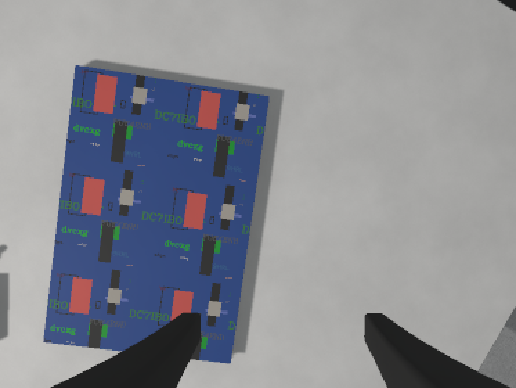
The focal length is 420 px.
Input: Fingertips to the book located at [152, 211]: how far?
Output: 8.5 inches
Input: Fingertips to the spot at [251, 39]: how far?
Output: 10.2 inches
